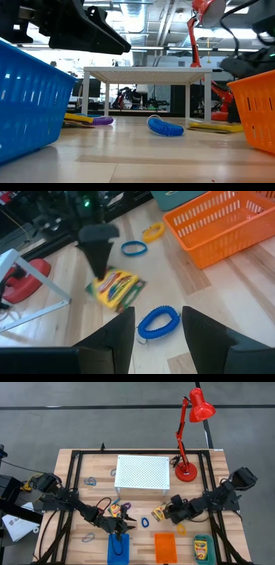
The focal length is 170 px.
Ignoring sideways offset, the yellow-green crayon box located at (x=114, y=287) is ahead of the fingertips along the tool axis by 17.3 cm.
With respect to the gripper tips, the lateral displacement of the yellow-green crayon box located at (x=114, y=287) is 6.4 cm to the left.
